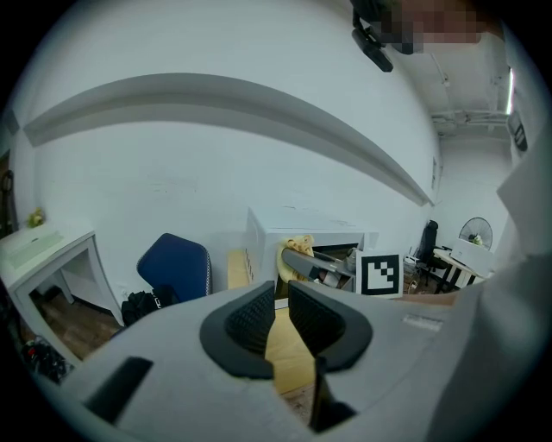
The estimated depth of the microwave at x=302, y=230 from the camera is 12.1 inches.
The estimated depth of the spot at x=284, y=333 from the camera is 10.7 inches.
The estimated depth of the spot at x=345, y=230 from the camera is 14.0 inches.
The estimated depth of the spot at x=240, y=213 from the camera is 24.9 inches.
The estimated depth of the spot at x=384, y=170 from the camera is 37.9 inches.
